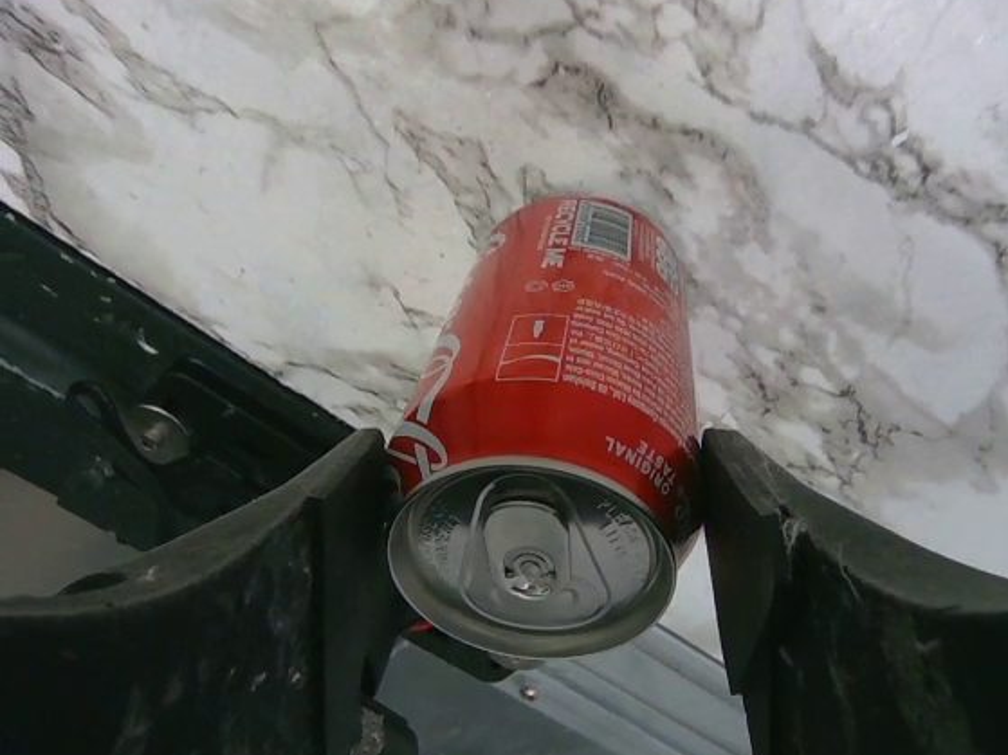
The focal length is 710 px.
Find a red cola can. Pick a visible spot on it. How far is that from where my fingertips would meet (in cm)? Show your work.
Where the fingertips would meet: pixel (547, 440), depth: about 14.9 cm
Red cola can: pixel (583, 391), depth: about 12.9 cm
Forward = object depth - fingertip depth = 12.9 - 14.9 = -2.0 cm
Right of the fingertips: about 0.7 cm
Down from the fingertips: about -1.1 cm
Distance = sqrt(forward^2 + right^2 + down^2) = sqrt((-2.0)^2 + 0.7^2 + (-1.1)^2) = 2.4 cm
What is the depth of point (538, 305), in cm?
15.0
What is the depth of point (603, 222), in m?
0.191
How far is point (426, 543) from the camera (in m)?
0.128
